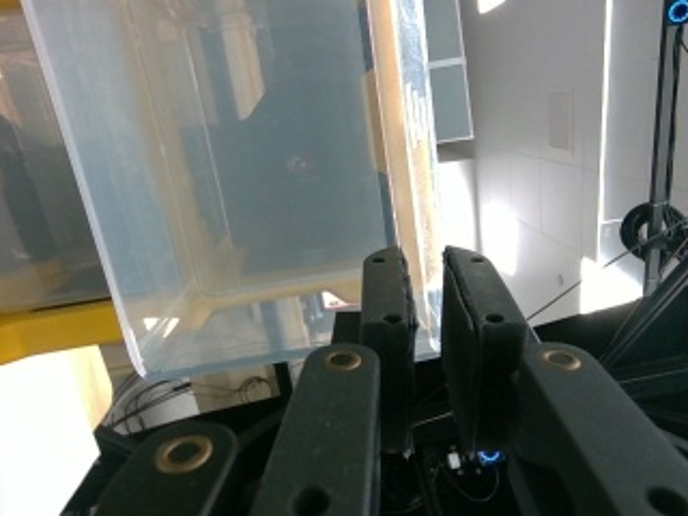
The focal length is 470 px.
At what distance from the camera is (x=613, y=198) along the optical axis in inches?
83.37

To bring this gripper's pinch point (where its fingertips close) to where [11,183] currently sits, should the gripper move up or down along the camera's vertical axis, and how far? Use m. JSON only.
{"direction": "up", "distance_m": 0.036}

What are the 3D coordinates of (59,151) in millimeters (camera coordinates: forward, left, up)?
(194, 112, 42)

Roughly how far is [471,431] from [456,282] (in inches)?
1.06

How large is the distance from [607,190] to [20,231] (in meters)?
2.423

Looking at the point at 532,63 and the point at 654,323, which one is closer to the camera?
the point at 654,323

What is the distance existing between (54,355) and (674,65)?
170.8cm

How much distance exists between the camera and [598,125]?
7.115ft

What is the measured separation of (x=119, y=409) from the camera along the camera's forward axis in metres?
1.623

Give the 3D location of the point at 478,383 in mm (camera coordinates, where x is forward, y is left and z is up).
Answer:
(77, -23, -21)

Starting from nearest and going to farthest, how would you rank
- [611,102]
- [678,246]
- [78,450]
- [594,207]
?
[78,450] < [678,246] < [611,102] < [594,207]

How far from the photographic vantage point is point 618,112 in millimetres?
2014

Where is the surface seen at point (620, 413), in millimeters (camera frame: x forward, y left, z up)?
(55, -34, -19)

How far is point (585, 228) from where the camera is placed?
2.434 m

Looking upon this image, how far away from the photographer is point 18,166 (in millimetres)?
195

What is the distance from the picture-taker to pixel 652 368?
52.72 inches

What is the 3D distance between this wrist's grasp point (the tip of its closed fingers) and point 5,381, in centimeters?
39.8

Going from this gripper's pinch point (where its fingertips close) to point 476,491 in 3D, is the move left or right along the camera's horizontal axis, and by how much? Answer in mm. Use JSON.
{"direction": "right", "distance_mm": 357}

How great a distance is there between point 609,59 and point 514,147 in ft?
3.230

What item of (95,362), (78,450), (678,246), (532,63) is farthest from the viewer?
(532,63)

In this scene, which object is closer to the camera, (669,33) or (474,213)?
(669,33)

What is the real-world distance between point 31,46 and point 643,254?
181.8cm

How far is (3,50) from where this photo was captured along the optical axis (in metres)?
0.183

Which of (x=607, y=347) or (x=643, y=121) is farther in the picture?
(x=643, y=121)

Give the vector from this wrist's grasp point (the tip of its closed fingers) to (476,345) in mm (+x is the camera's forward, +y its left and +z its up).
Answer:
(-36, -3, -8)

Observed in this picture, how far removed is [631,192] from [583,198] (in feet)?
1.206

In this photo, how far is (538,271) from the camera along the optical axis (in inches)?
116.70
